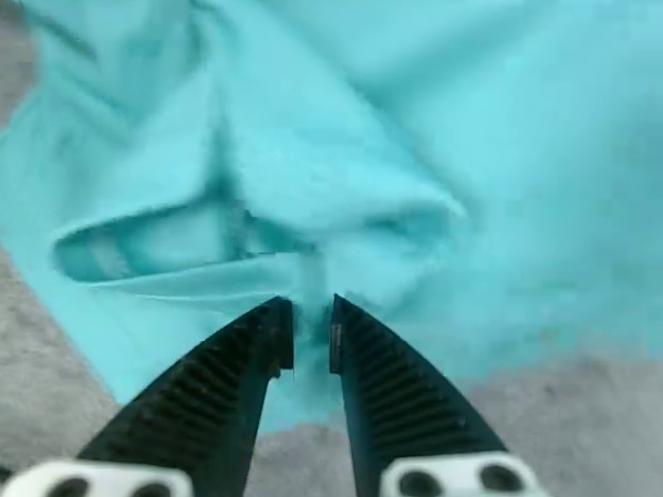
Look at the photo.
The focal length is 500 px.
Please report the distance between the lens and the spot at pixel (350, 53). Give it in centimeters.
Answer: 13.2
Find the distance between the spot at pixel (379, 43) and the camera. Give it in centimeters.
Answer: 12.9
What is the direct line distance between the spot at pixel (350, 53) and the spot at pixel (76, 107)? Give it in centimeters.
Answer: 7.7
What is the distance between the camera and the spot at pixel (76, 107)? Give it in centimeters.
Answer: 13.9
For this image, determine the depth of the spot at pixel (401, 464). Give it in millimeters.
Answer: 78
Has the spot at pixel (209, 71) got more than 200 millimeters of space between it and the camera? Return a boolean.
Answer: False
